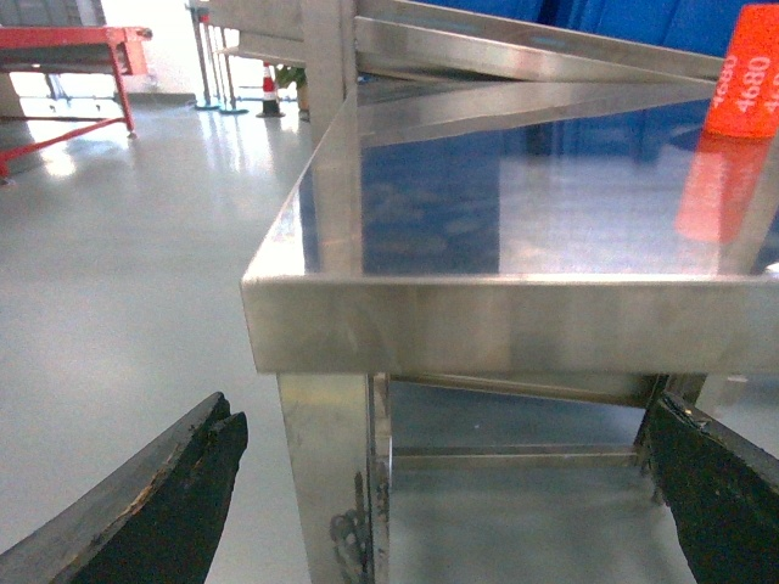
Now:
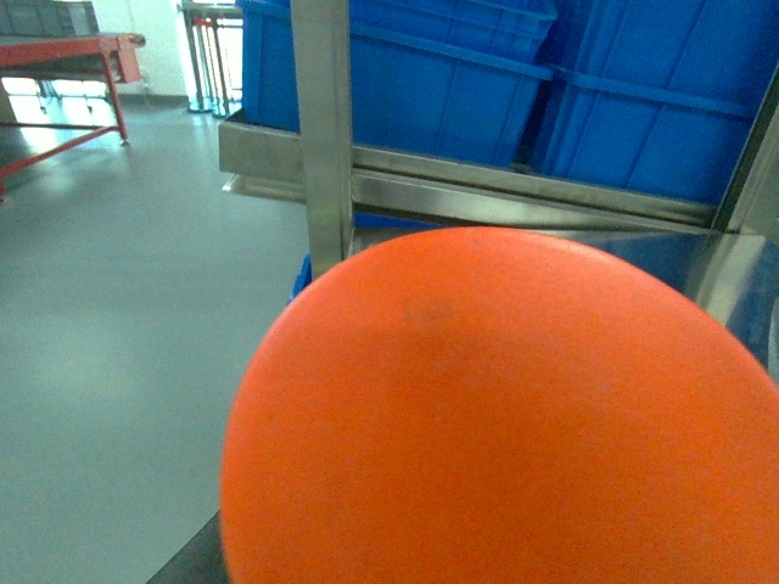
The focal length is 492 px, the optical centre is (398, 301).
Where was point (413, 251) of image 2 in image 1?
moved
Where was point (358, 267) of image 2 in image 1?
moved
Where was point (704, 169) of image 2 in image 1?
hidden
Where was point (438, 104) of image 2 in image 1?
out of view
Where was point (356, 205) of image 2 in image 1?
[359, 58]
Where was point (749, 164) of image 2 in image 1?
out of view
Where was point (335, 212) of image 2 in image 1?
[338, 62]
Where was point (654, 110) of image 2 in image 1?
out of view
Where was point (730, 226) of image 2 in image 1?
out of view
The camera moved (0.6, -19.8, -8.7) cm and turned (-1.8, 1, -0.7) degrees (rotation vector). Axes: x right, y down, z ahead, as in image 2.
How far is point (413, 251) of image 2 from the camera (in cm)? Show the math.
Same point in image 1: it moved, so can't triangulate
Depth by eye ≈ 8.3 cm
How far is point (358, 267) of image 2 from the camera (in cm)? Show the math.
Same point in image 1: it moved, so can't triangulate
Depth by eye ≈ 8.1 cm
